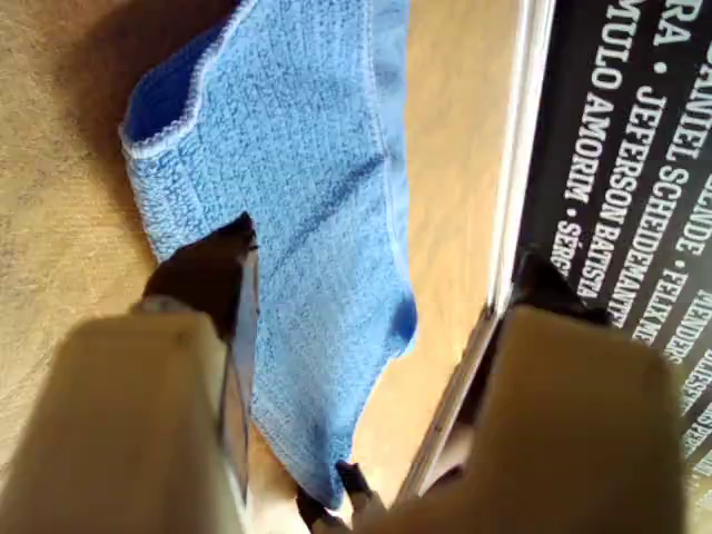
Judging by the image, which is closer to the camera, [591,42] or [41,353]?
[41,353]

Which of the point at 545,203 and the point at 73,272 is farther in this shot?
the point at 545,203

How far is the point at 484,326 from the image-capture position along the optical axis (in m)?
0.811

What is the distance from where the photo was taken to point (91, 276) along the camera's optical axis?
0.151 metres

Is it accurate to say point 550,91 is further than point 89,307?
Yes

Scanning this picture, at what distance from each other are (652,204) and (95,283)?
658 mm

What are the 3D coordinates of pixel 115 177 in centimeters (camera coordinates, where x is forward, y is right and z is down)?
(14.7, -5.5, -2.5)

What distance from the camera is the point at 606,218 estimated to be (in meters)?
0.699

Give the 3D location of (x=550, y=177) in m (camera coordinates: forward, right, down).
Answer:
(0.693, 0.256, -0.117)

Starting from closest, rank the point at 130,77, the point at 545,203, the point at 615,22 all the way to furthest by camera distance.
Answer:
the point at 130,77
the point at 615,22
the point at 545,203

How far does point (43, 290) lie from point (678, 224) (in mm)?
692

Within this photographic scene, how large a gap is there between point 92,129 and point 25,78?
2.1cm

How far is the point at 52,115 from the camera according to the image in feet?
0.412

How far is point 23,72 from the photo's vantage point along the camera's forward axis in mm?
117

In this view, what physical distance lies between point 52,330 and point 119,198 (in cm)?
3.7

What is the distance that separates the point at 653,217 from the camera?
66.4 centimetres

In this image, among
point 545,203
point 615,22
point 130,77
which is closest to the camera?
point 130,77

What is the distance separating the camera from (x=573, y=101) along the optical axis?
1.978 feet

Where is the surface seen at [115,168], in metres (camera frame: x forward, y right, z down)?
(0.146, -0.055, -0.027)

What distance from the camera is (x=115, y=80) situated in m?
0.138

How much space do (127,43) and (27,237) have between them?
51 millimetres

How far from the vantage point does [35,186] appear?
127 mm
